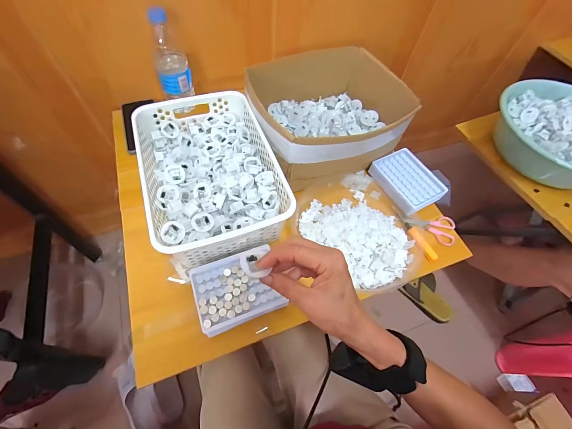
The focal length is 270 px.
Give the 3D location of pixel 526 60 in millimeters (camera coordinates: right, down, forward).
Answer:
(863, -553, 975)

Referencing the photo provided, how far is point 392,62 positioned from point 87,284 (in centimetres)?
120.1

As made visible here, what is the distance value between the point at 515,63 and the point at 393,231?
0.97 m

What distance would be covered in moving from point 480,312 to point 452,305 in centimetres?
13.3

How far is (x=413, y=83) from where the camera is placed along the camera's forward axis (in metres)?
0.97

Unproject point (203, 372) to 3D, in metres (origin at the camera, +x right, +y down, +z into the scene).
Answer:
(-0.131, 0.252, 0.434)

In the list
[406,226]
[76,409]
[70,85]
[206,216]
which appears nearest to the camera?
[206,216]

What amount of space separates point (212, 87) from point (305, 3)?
283 millimetres

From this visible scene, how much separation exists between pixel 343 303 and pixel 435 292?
85.6cm

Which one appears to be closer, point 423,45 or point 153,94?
point 153,94

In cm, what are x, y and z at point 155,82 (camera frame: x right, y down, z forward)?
(-31.1, -31.4, 64.5)

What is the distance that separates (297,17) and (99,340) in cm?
105.8

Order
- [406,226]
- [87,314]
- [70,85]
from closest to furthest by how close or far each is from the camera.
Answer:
1. [406,226]
2. [70,85]
3. [87,314]

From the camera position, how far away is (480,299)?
97.0 centimetres

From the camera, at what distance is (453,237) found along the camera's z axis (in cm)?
53.0

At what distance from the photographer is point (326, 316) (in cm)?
25.5

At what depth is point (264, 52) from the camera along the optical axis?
2.136 feet

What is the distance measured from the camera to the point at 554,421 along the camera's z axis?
665mm

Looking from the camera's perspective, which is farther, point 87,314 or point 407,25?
point 87,314

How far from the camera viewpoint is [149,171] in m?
0.47

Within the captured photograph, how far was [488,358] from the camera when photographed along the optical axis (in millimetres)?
870

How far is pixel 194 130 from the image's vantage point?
539 millimetres

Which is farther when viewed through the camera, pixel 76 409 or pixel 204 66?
pixel 76 409
